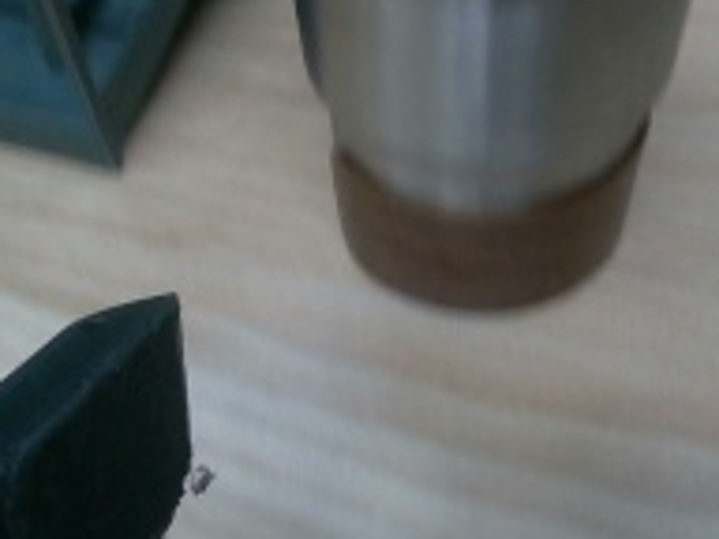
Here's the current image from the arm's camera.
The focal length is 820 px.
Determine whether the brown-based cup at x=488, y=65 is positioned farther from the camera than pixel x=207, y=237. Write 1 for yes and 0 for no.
0
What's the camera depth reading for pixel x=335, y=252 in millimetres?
188 millimeters
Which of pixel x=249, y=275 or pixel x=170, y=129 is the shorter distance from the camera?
pixel x=249, y=275
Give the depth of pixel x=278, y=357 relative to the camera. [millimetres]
170 millimeters
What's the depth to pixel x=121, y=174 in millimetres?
211 millimeters
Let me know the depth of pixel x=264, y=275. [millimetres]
185 millimeters
